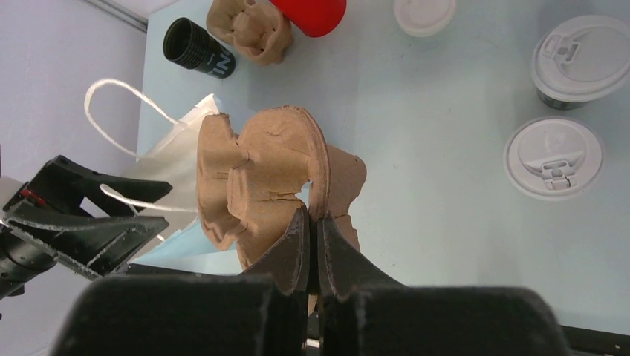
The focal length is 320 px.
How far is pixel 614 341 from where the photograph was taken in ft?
1.20

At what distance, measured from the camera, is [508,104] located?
443 millimetres

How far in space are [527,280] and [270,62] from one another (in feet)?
1.79

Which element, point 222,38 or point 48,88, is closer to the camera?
point 222,38

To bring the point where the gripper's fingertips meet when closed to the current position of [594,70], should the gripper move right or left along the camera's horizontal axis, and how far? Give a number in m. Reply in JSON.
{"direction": "right", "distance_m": 0.280}

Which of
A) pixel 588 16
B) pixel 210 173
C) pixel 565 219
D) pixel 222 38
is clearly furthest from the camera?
pixel 222 38

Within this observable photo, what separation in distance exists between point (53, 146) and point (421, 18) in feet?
2.79

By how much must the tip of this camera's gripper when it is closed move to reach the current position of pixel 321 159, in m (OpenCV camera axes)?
(0.003, -0.024, -0.021)

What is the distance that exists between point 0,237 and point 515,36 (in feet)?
2.12

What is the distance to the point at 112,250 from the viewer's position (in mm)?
307

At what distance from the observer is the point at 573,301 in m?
0.39

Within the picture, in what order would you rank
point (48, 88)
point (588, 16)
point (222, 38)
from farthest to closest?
point (48, 88)
point (222, 38)
point (588, 16)

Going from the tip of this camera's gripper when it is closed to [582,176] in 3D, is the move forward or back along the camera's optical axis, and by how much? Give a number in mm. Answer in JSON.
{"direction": "forward", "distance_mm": 162}

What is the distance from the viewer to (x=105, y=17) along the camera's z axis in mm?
870

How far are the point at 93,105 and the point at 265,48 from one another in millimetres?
555

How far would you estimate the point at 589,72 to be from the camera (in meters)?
0.32

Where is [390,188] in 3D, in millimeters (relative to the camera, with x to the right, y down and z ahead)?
(116, 16, 514)

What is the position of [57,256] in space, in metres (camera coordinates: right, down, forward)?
(-0.233, 0.070, 0.284)

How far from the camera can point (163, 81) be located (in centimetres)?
84.9

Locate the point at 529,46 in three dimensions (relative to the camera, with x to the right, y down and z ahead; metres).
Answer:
(0.293, -0.183, 0.439)

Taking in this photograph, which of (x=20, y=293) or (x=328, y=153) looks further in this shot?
(x=20, y=293)

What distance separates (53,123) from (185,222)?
25.95 inches

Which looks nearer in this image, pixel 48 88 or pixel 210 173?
pixel 210 173

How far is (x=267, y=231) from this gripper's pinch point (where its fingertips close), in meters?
0.03

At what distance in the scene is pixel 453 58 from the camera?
1.597ft

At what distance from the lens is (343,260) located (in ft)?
0.28

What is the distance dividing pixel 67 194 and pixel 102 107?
2.105 feet
